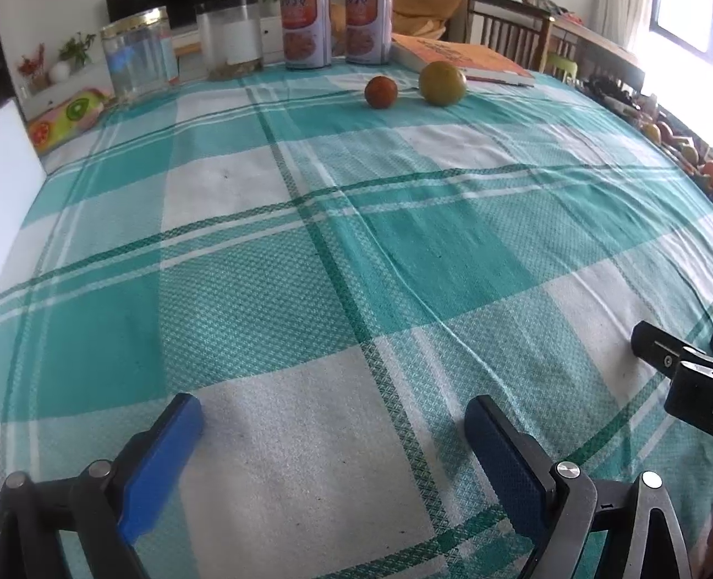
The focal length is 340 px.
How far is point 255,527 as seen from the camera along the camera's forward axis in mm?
83

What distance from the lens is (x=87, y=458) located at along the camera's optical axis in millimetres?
88

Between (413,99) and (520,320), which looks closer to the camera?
(520,320)

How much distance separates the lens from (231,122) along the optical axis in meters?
0.255

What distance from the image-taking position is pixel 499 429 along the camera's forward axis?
0.087m

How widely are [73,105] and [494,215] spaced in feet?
1.541

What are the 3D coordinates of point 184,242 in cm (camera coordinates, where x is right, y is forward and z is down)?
(-8.9, 16.0, -2.5)

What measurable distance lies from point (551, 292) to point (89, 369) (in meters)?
0.220

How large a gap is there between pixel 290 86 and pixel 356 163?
0.193 meters

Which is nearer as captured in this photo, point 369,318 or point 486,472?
point 486,472

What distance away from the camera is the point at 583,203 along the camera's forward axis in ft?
0.691

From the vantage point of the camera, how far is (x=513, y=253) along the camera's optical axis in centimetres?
16.7

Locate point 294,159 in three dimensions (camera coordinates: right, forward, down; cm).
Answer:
(-4.0, 21.3, -8.7)

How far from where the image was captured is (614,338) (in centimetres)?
13.5

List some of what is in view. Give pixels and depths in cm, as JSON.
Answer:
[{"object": "woven teal-checked desk", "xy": [336, 269], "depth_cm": 15.1}, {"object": "small round orange fruit", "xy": [380, 92], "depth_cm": 26.5}]

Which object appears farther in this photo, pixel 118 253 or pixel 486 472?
pixel 118 253

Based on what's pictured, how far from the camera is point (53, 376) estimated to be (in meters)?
0.106

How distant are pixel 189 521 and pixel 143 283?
112 mm
